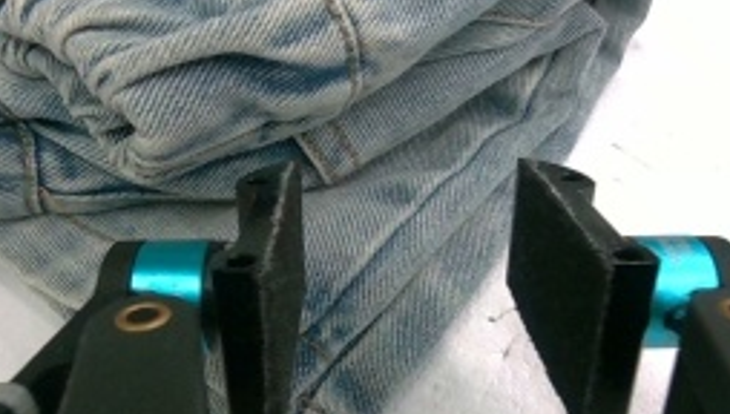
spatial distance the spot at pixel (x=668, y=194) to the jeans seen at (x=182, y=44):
12.2 cm.
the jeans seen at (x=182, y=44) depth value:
11.7 cm.
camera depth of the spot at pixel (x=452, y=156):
14.2 cm.
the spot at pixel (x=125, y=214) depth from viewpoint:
13.7 cm.
